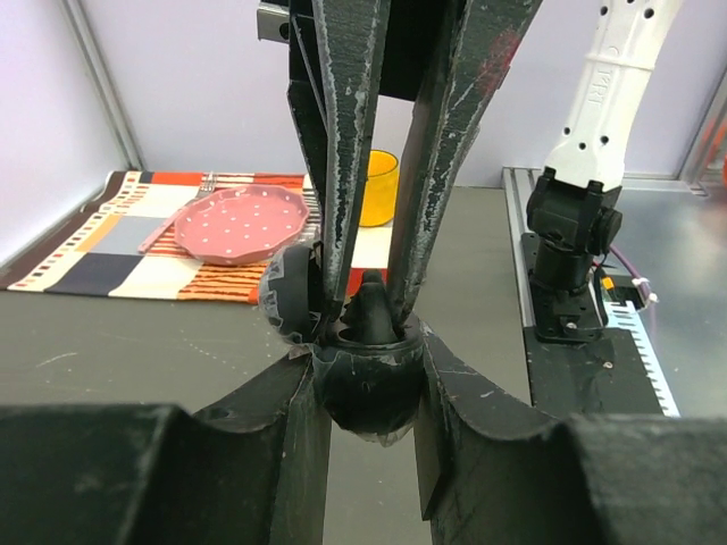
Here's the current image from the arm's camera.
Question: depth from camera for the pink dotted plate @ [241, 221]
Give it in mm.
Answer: Roughly 669 millimetres from the viewpoint.

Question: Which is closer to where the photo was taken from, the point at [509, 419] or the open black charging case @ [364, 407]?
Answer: The point at [509, 419].

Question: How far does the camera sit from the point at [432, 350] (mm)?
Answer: Approximately 112 millimetres.

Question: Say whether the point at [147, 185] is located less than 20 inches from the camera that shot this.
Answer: No.

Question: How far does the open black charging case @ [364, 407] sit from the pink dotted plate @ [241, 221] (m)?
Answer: Somewhere around 0.62 metres.

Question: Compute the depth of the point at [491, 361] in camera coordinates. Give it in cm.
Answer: It's roughly 46 centimetres from the lens.

